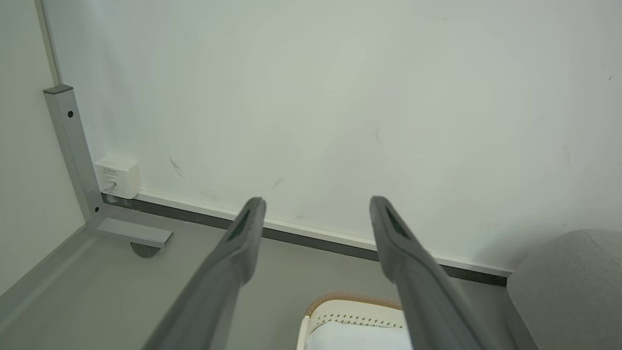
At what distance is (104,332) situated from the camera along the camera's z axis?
1.553 ft

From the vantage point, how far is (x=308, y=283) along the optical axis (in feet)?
2.183

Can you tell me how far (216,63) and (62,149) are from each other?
0.338 metres

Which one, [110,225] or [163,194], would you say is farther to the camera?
[163,194]

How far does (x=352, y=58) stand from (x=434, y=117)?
21.4cm

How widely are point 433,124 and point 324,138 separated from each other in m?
0.238

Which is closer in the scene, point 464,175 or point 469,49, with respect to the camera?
point 469,49

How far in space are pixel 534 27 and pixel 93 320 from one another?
100.9cm

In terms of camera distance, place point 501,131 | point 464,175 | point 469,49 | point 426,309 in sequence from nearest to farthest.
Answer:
point 426,309, point 469,49, point 501,131, point 464,175

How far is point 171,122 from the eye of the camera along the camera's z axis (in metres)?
0.614

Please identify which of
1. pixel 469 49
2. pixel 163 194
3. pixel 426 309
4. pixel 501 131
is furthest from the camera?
pixel 163 194

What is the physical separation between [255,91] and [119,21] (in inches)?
11.90

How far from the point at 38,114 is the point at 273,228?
53.9 centimetres

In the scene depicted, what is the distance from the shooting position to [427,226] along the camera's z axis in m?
0.702

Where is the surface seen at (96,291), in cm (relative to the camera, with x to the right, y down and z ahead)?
(-46.6, 25.2, 53.7)

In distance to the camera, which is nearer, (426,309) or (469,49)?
(426,309)

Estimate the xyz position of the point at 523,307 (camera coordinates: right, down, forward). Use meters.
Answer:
(0.487, 0.304, 0.563)

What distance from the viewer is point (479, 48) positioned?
48.6cm

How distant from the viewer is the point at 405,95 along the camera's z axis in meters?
0.540

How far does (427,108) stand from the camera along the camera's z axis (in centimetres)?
54.9

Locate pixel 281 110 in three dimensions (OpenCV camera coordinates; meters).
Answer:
(-0.065, -0.142, 0.579)

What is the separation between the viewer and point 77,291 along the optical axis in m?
0.526

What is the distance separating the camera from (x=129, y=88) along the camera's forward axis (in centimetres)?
58.1
